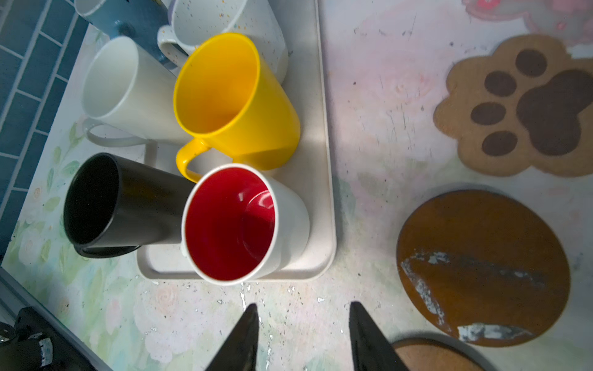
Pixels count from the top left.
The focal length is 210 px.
Measured in the wrist cam image, the cream rectangular tray at (x=311, y=96)'s vertical distance from the end effector's aim line is 7 cm up.
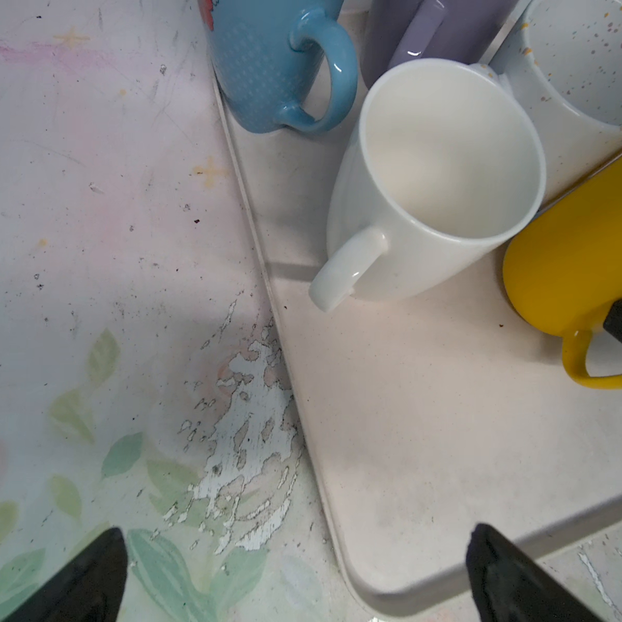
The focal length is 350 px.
Measured in the wrist cam image, the yellow cup at (x=607, y=253)'s vertical distance from the end effector's aim line is 4 cm up.
